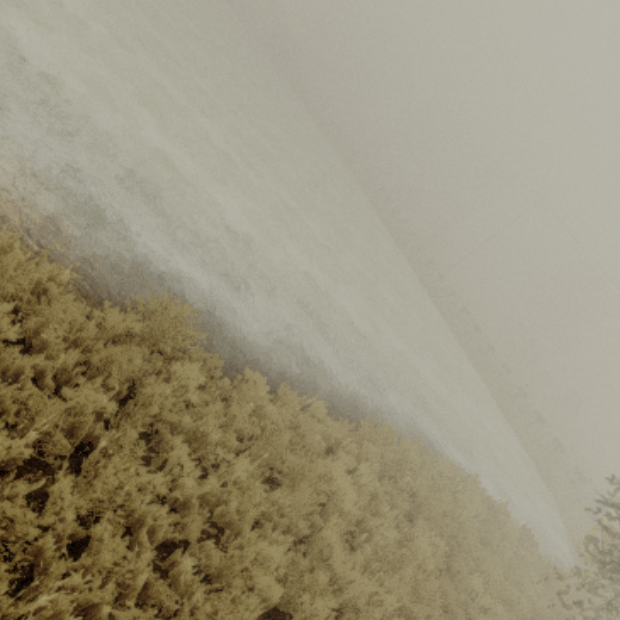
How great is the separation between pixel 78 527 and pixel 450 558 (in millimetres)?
7004

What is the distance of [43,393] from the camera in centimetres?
503

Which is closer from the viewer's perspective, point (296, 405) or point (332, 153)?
point (296, 405)

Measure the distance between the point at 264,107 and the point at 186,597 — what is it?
33.9 m

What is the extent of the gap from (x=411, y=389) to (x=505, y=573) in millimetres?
6924

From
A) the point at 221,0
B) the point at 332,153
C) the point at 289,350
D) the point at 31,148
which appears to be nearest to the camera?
the point at 31,148

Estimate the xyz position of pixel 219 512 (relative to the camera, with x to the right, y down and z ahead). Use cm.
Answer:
(-97, 222, 590)

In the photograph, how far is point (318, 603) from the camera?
532 centimetres

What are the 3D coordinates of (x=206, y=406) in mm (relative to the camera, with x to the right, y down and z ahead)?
(-1329, 1279, 7110)

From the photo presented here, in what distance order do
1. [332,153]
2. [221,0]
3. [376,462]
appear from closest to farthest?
[376,462] < [332,153] < [221,0]

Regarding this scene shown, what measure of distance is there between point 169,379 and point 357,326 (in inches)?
418

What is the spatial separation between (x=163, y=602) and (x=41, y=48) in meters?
11.8

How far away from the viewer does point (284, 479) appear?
7.23 m

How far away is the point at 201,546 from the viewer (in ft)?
17.6

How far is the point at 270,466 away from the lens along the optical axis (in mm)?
7089

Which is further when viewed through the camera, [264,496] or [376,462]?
[376,462]

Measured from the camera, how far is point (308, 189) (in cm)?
2780

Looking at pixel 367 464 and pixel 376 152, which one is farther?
pixel 376 152

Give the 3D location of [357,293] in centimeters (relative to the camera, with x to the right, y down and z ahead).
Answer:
(186, -59, 2056)

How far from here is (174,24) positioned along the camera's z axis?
29122 millimetres

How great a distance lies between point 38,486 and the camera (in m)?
4.22
